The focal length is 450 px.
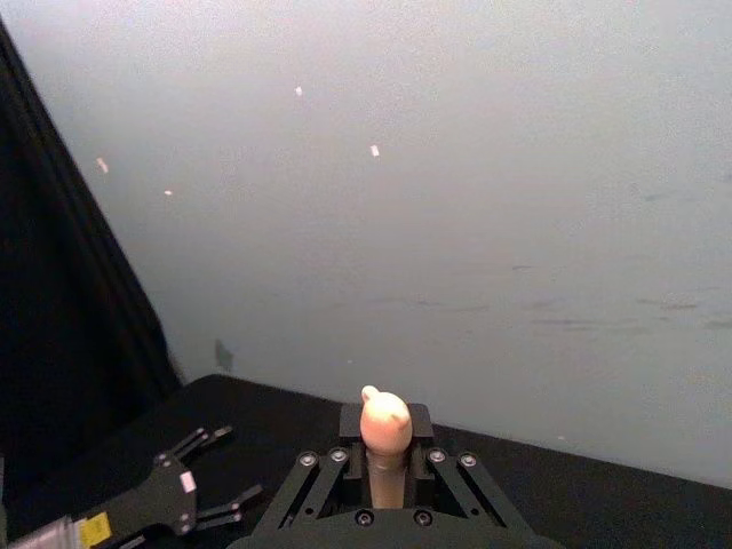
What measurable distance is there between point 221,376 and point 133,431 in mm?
175

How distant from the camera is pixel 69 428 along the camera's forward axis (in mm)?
882

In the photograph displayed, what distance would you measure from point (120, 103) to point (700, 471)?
0.89m

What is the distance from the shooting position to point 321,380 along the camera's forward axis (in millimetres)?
710

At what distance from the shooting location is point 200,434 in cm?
45.4

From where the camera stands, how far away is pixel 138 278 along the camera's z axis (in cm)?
93.9

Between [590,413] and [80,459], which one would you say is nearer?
[590,413]

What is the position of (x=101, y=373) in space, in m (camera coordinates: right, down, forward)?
(-0.545, 0.205, 0.929)

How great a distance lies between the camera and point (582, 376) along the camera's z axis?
44.7 centimetres

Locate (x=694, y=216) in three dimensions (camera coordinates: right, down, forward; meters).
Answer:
(0.250, -0.044, 0.337)

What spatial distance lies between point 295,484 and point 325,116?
439 millimetres

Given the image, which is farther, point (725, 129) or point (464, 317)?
point (464, 317)

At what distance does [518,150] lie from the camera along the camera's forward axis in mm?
391

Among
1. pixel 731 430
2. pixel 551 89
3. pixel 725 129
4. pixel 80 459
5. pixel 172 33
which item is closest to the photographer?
pixel 725 129

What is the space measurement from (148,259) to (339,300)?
1.554ft

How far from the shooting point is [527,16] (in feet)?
1.13

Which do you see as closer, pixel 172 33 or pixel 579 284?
pixel 579 284

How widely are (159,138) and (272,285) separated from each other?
286mm

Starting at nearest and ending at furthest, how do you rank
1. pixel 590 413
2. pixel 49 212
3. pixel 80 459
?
pixel 590 413
pixel 80 459
pixel 49 212

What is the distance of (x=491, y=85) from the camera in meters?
0.38

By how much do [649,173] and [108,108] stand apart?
0.78 meters

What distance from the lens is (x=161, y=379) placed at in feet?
3.24

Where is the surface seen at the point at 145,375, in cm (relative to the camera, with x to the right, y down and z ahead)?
(-46.5, 21.6, 95.8)
